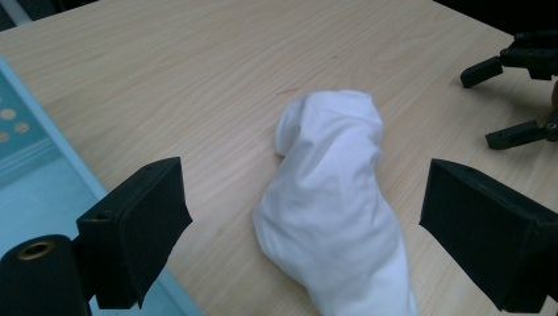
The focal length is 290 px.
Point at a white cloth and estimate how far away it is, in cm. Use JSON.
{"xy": [327, 224], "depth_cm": 18.4}
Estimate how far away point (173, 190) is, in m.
0.087
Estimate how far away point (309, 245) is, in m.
0.186
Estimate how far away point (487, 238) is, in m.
0.071
